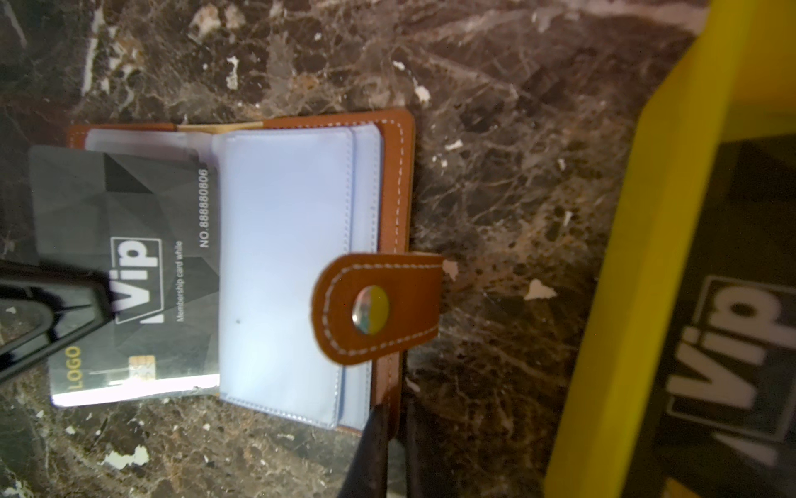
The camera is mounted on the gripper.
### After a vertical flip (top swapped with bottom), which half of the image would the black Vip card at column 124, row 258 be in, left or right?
left

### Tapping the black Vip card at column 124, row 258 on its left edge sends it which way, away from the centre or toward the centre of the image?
toward the centre

